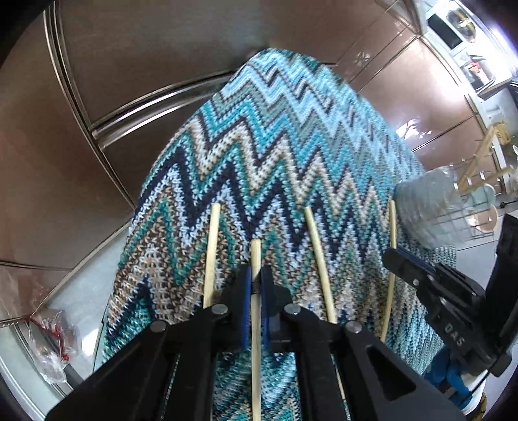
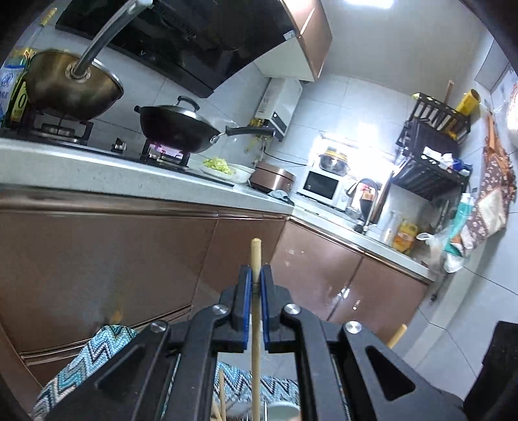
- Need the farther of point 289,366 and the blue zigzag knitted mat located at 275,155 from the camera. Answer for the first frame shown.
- the blue zigzag knitted mat located at 275,155
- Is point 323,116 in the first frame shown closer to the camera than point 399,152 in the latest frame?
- yep
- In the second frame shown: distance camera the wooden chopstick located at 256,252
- 0.124 meters
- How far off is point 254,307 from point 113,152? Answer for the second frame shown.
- 0.397 meters
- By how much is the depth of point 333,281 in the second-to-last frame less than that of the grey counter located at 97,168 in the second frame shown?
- 0.055 meters
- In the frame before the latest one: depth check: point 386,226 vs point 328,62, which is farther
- point 328,62
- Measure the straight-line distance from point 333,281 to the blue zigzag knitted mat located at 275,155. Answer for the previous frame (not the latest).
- 0.115 meters
